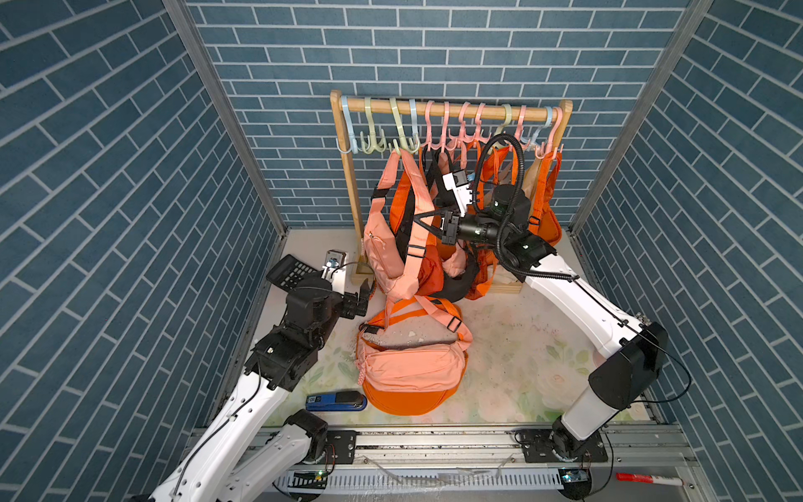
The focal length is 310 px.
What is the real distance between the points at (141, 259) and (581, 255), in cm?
135.5
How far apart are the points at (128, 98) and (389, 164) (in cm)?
52.0
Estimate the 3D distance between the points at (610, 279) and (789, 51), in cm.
68.2
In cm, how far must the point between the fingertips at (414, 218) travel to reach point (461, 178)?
13.3
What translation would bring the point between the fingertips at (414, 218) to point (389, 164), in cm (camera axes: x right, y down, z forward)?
-6.1, -13.7, 6.5
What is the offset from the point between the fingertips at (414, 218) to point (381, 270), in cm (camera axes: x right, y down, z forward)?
-8.7, 11.9, 13.2
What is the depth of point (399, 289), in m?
0.749
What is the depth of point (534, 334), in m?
0.955
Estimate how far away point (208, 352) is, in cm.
83.0
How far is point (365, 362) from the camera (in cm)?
79.7
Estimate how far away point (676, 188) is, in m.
0.791
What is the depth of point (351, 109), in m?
0.708
